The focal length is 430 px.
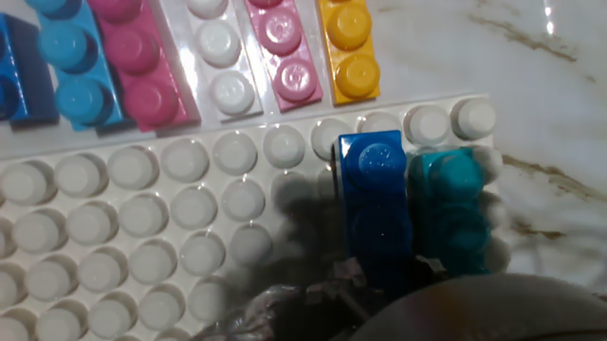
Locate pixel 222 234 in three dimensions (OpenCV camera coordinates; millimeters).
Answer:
(-58, 40, 284)

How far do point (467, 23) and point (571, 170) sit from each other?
137mm

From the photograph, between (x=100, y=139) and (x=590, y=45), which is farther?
(x=590, y=45)

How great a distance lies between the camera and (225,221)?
281 millimetres

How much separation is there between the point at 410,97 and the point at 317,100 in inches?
2.72

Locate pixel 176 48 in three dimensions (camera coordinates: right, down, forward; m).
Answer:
(-0.091, -0.085, 0.294)

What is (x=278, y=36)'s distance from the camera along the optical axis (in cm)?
26.8

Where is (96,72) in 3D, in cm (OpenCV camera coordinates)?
(-12.7, -6.0, 25.6)

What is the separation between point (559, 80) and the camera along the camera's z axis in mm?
320

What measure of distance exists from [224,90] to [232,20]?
50 mm

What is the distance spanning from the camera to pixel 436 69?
1.021 feet

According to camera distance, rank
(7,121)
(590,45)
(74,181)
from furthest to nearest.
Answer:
(590,45), (7,121), (74,181)

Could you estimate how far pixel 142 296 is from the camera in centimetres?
28.0

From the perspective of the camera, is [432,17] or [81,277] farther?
[432,17]

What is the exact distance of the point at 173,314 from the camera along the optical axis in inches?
10.90

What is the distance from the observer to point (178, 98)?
0.262 metres

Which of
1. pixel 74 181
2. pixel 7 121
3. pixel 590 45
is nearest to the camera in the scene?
pixel 74 181

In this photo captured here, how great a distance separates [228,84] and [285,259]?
0.119 metres

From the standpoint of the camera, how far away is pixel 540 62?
0.317 m

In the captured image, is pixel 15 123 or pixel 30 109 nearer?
pixel 30 109

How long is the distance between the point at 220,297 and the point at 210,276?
1.6cm

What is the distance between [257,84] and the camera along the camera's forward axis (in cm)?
29.5

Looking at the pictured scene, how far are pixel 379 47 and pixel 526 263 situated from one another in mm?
200
